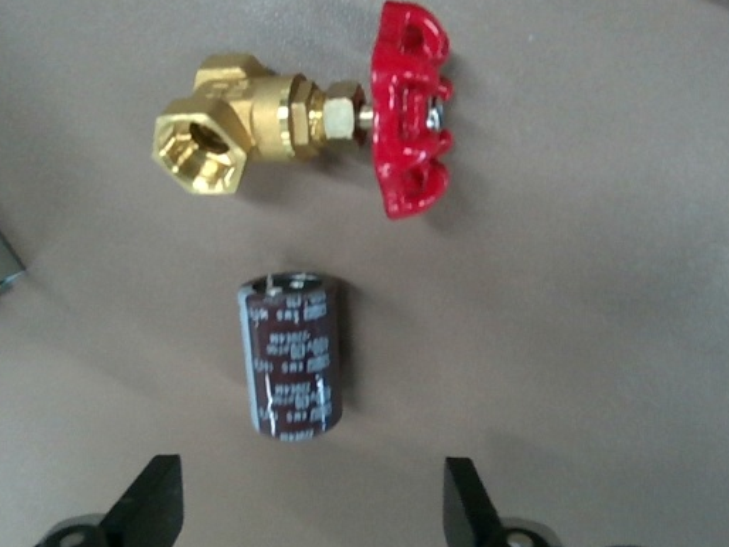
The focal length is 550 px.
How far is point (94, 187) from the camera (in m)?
0.18
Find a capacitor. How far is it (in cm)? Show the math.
Pixel: (292, 354)
Opposite edges: (285, 273), (296, 439)
Size in pixels = √((296 − 285)² + (439 − 273)²) = 166 px
Physical size ≈ 5.2 cm
Depth = focal length × physical size ÷ size in pixels = 550 × 5.2 ÷ 166 = 17.2 cm
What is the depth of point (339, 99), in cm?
13.6
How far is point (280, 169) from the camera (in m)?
0.17
